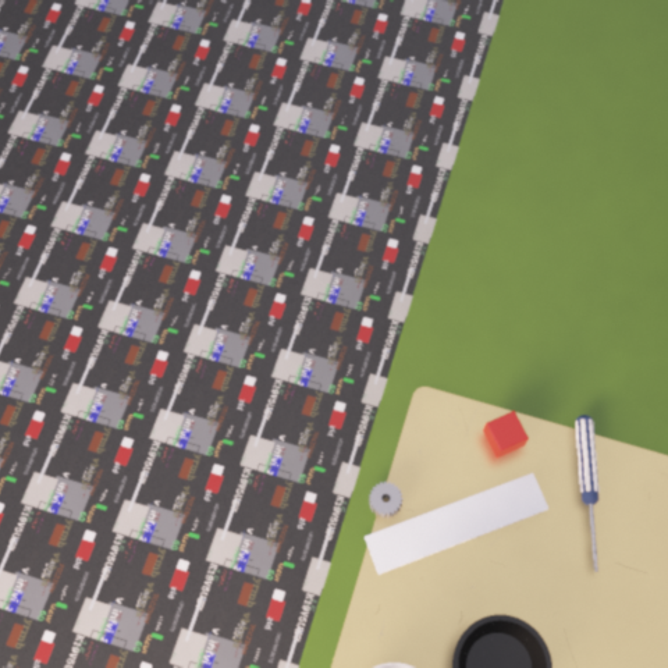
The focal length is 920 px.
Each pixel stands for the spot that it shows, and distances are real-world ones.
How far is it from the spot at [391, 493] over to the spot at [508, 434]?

11.2 cm

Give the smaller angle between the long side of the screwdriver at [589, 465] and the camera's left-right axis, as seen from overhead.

89 degrees

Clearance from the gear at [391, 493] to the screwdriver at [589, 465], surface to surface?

15.3 cm

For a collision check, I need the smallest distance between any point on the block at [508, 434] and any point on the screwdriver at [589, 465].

4.4 cm

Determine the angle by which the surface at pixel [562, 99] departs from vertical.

90 degrees

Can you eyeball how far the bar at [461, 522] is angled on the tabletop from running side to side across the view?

20 degrees

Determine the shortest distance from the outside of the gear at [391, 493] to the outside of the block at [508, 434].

9.0 cm

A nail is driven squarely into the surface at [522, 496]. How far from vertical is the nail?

0 degrees

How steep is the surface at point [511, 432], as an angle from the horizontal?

0 degrees

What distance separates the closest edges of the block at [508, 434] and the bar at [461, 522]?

2.4 cm

